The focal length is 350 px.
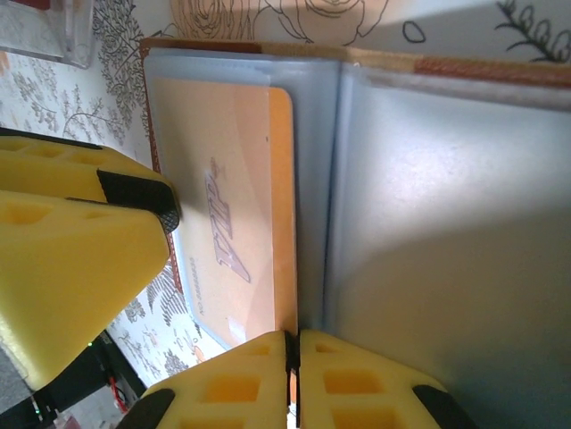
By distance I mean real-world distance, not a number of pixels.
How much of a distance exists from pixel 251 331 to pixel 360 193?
0.193ft

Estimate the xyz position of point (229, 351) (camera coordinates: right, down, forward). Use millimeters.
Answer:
(-13, 31, 77)

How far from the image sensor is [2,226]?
0.067 m

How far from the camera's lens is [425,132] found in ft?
0.186

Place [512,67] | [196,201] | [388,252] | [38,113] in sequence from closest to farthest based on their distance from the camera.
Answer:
[512,67], [388,252], [196,201], [38,113]

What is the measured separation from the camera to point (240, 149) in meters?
0.079

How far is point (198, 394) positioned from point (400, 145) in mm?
56

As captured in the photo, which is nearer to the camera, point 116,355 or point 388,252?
point 388,252

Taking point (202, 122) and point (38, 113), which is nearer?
point (202, 122)

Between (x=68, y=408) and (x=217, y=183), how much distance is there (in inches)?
16.11

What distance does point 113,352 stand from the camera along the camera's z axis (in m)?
0.367

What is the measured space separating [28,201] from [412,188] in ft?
0.266

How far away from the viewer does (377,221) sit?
0.068 metres

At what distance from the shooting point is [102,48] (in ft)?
0.488

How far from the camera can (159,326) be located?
8.92 inches

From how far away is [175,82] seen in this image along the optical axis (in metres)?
0.090

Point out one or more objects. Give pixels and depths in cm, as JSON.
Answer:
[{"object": "credit card", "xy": [223, 179], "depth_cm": 8.9}]

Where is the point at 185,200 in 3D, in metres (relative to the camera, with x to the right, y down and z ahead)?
(-0.032, -0.004, 0.107)
